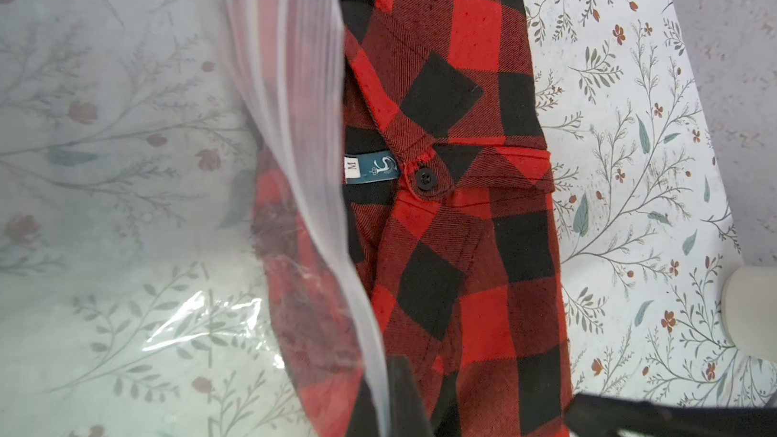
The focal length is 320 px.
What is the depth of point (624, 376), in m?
0.27
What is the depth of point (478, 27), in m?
0.19
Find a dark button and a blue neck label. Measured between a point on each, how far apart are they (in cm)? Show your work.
Dark button: at (424, 176), depth ≈ 17.6 cm
Blue neck label: at (367, 168), depth ≈ 17.2 cm
Offset across the image ≈ 3.1 cm
Depth offset = 17.6 - 17.2 = 0.4 cm
Distance = √(offset across the image² + depth offset²) = √(3.1² + 0.4²) = 3.1 cm
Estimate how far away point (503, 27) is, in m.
0.20
